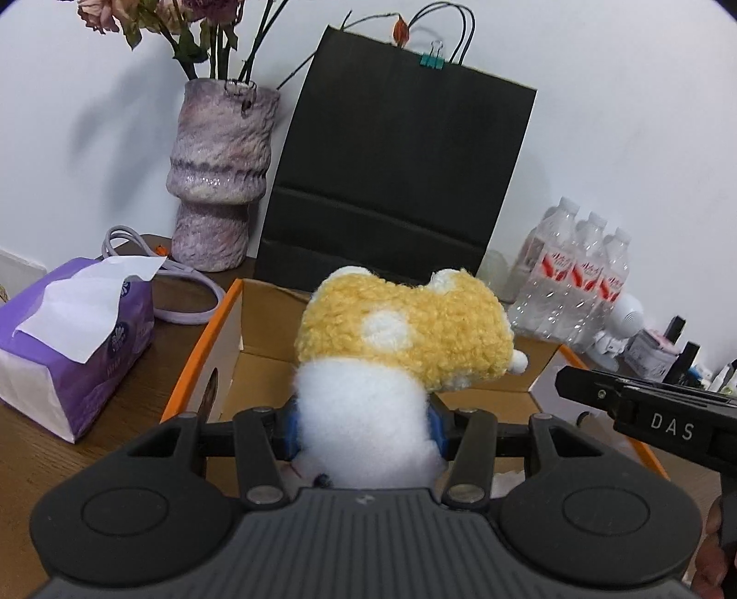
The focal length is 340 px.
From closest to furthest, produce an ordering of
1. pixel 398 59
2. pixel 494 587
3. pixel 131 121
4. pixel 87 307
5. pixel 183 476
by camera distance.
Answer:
1. pixel 494 587
2. pixel 183 476
3. pixel 87 307
4. pixel 398 59
5. pixel 131 121

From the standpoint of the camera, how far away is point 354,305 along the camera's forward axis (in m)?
0.134

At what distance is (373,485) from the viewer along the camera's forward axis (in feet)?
0.315

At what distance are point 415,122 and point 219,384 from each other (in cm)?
31.9

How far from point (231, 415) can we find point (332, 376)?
14.8cm

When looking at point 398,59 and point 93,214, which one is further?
point 93,214

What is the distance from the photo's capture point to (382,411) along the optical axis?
0.110 metres

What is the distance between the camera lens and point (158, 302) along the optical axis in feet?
1.057

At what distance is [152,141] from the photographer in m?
0.428

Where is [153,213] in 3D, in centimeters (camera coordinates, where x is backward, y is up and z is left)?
(-47.9, 16.2, 35.7)

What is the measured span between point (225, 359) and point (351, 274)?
0.454 feet

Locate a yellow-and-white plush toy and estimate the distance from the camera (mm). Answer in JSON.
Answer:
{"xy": [406, 332], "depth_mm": 131}

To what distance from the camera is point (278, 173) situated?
13.82 inches

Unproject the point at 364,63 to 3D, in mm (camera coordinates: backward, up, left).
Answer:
(-306, 268, 3)

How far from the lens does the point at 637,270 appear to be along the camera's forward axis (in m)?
0.497

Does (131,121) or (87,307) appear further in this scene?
(131,121)

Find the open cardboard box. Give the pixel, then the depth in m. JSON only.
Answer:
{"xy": [207, 350], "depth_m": 0.184}

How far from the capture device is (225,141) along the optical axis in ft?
1.070

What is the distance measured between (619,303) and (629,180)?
215mm
